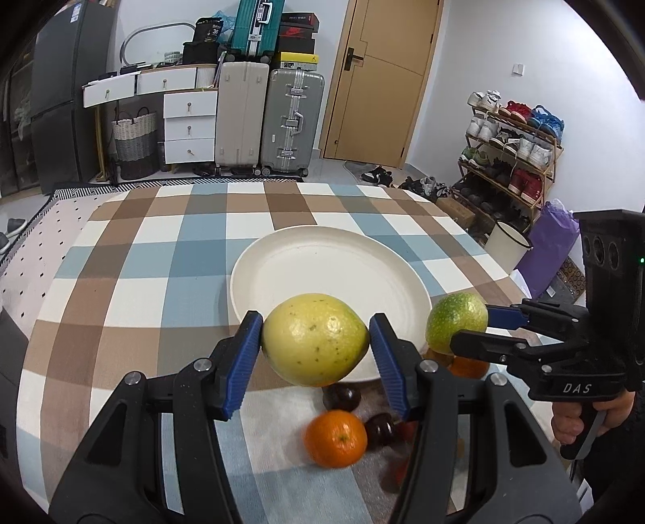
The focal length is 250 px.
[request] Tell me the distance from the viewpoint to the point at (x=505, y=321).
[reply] 164 mm
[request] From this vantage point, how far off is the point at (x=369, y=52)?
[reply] 1736 mm
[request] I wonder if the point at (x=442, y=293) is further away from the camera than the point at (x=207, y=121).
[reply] No
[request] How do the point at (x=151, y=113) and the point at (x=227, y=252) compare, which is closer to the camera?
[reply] The point at (x=227, y=252)
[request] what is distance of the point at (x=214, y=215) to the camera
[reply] 382 mm
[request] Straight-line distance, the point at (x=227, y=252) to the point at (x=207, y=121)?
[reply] 1574 mm
